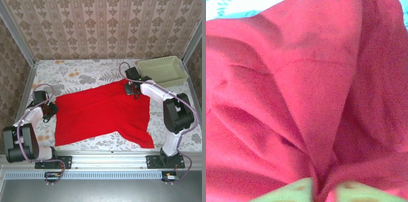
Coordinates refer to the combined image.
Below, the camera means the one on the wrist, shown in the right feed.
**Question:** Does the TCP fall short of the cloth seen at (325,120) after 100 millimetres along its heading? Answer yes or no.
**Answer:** No.

